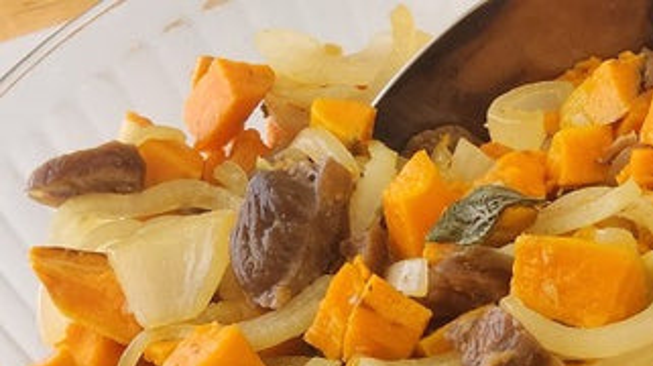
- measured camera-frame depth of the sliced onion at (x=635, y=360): 39.1 cm
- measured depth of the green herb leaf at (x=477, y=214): 42.3 cm
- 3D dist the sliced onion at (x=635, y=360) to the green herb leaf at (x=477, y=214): 5.1 cm
